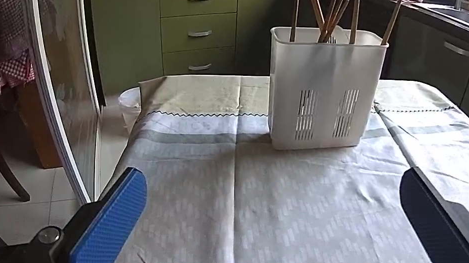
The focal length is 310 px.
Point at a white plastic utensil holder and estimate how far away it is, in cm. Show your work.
Location: (328, 89)
Endpoints: (269, 86), (375, 90)
Size in the image = sqrt((375 - 269)**2 + (90 - 86)**2) = 106 px
Physical size ~ 13.8 cm
Distance from the camera = focal length * physical size / size in the image = 310 * 13.8 / 106 = 40.4 cm
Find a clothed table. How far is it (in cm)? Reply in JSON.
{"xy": [275, 233], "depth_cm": 28.9}
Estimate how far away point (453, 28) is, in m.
0.953
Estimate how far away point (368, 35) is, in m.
0.403
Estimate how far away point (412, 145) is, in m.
0.434
